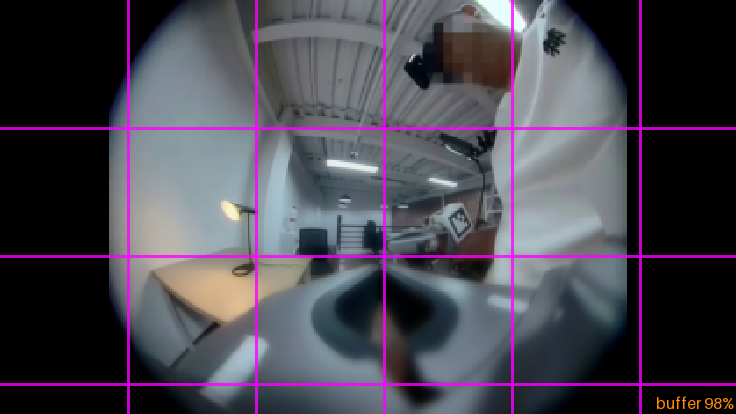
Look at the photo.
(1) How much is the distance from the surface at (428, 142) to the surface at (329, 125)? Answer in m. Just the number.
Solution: 1.93
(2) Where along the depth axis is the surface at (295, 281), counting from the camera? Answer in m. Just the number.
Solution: 0.59
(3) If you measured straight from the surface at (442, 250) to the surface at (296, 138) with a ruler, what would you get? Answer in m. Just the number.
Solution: 3.01
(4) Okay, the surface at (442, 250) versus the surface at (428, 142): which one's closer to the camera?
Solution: surface at (442, 250)
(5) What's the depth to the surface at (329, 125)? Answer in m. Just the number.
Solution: 1.75
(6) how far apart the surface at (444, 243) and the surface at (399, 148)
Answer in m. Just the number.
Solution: 2.28
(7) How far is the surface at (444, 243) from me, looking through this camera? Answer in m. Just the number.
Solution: 0.23
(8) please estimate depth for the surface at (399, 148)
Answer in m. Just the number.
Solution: 2.15
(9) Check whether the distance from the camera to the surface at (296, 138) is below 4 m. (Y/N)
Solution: Y
